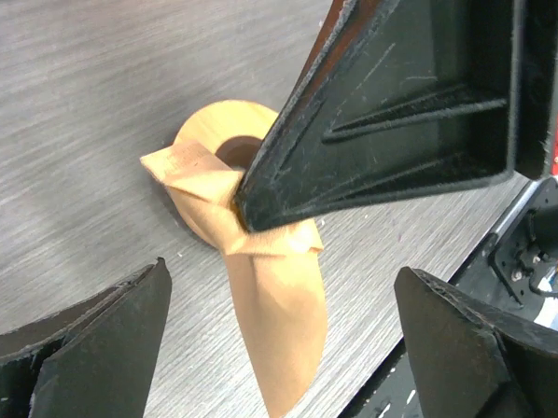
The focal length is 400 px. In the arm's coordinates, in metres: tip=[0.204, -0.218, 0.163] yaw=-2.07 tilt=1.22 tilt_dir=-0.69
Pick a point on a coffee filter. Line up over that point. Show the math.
Coffee filter: at (279, 280)
Going straight down, the gripper lands at: (285, 274)
Offset right in the image ≈ -0.005 m
Offset up in the image ≈ -0.004 m
Image right, in the arm's axes = (cos(yaw), sin(yaw)) = (cos(-2.07), sin(-2.07)) = (-0.479, -0.878)
Image up, in the arm's axes = (-sin(yaw), cos(yaw)) = (0.878, -0.479)
Move = offset right * image right + offset up * image up = -0.005 * (-0.479, -0.878) + (-0.004) * (0.878, -0.479) = (-0.001, 0.006) m
Goal = tip + move = (0.204, -0.218) + (-0.001, 0.006) = (0.203, -0.212) m
Length of the move = sqrt((-0.001)^2 + 0.006^2) = 0.006 m
Lined up before the move (within 0.02 m)? 0.006 < 0.02, so yes
